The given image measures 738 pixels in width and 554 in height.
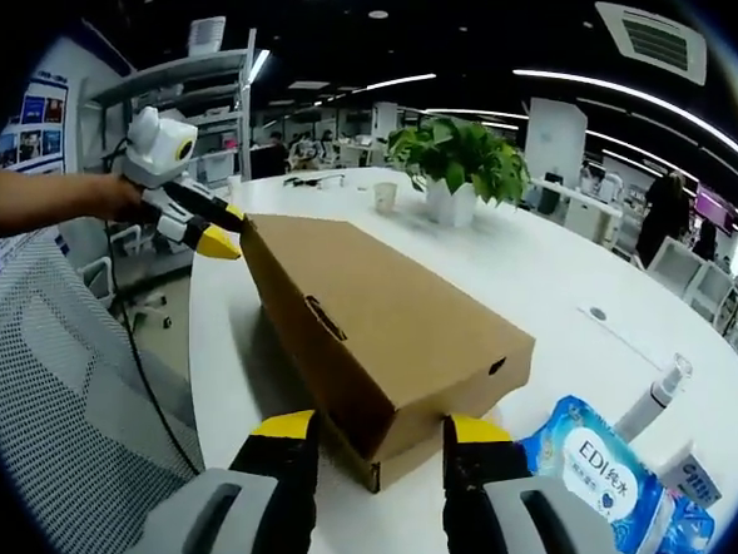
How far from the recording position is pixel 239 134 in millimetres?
1830

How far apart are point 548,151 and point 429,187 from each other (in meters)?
5.345

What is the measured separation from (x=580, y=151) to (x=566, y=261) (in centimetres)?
521.0

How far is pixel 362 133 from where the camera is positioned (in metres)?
5.940

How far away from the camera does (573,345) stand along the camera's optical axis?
28.8cm

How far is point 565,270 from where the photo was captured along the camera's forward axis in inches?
19.80

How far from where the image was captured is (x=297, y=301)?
5.44 inches

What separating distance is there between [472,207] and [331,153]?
18.690 ft

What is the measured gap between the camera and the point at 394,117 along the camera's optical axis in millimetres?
5633

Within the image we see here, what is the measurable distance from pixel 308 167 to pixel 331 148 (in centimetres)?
68.5

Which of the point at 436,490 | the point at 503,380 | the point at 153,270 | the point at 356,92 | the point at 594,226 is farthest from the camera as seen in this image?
the point at 356,92

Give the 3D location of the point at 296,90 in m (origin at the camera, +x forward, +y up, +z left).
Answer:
(4.961, 4.407, 1.741)

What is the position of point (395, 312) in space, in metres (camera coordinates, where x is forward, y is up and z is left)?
(0.136, -0.018, -0.014)

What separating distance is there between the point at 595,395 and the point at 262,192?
1.215 m

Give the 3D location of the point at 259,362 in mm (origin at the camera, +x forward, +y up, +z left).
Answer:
(265, -93, 121)

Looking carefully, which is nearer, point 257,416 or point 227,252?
point 257,416

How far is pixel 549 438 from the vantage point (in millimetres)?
147

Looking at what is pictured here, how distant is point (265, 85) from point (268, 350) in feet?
21.186

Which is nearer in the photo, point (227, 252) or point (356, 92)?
point (227, 252)

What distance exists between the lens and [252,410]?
0.690 feet

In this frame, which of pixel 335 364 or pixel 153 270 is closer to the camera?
pixel 335 364

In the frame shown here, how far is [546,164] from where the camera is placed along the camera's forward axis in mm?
4130

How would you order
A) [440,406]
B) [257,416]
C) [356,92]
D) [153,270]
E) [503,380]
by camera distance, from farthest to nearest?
[356,92], [153,270], [257,416], [503,380], [440,406]
